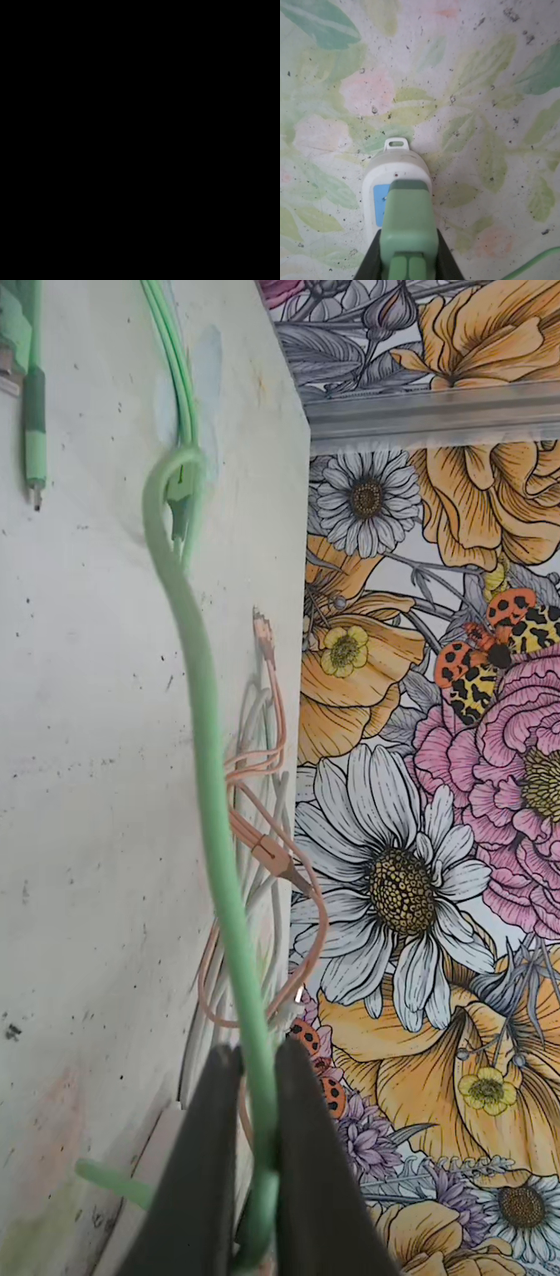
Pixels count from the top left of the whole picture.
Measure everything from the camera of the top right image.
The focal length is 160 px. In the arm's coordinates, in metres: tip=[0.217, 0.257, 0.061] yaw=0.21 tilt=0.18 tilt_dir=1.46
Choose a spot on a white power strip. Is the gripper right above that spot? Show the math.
White power strip: at (397, 164)
Where the gripper would land: (403, 189)
Offset right in the picture ≈ -0.005 m
Offset up in the picture ≈ 0.035 m
Picture right, in the arm's axes = (cos(yaw), sin(yaw)) = (cos(0.21), sin(0.21)) = (0.978, 0.208)
Picture up, in the arm's axes = (-sin(yaw), cos(yaw)) = (-0.208, 0.978)
Move = offset right × picture right + offset up × picture up = -0.005 × (0.978, 0.208) + 0.035 × (-0.208, 0.978) = (-0.012, 0.033) m
Goal = tip + move = (0.217, 0.257) + (-0.012, 0.033) = (0.205, 0.290) m
Length of the move = √((-0.012)² + 0.033²) = 0.035 m
Lined up (within 0.02 m)? 0.035 ≥ 0.02, so no
